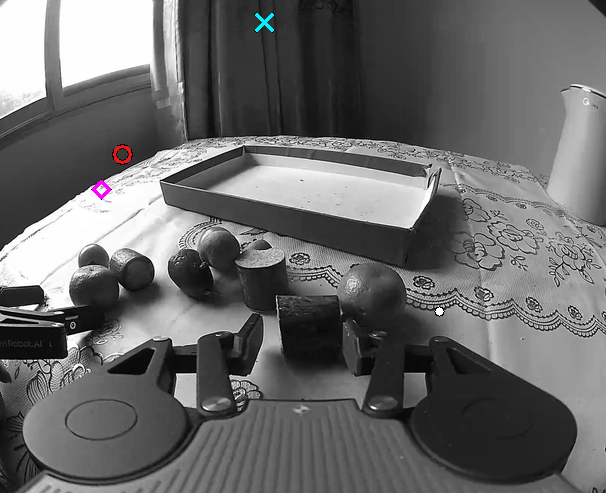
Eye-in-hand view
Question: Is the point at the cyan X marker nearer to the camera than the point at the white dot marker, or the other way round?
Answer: the point at the white dot marker

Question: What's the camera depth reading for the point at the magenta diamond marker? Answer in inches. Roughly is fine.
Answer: 18 in

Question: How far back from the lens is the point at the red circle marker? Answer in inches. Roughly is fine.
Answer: 31 in

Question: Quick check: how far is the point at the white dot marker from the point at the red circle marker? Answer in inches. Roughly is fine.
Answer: 39 in

